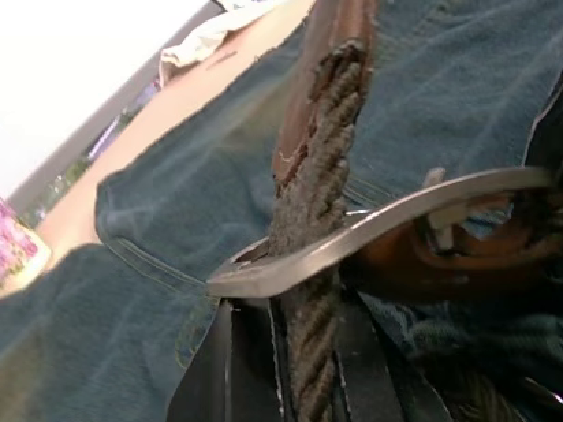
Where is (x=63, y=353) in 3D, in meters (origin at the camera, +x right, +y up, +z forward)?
(-0.111, -0.072, 0.260)

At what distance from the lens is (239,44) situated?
0.63 m

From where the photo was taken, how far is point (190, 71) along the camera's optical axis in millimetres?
685

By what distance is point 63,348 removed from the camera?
0.862ft

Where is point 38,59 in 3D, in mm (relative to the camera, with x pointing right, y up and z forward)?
(-363, 227, 793)

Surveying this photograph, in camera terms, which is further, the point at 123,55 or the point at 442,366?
the point at 123,55

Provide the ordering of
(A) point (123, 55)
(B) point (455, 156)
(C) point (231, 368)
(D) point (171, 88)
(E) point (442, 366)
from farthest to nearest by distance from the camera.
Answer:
(A) point (123, 55) → (D) point (171, 88) → (B) point (455, 156) → (E) point (442, 366) → (C) point (231, 368)

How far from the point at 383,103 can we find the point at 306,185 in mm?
218

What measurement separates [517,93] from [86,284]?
0.753ft

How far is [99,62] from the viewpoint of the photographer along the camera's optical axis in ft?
2.82

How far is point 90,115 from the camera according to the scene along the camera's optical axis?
0.83 meters

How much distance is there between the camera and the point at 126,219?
338 mm

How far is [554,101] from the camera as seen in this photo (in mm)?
88

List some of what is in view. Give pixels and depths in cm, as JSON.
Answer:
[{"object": "braided belt", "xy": [320, 202], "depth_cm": 6.9}]

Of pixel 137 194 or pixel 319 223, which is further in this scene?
pixel 137 194

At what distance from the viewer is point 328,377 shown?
0.207 ft

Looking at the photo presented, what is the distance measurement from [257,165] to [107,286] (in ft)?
0.34
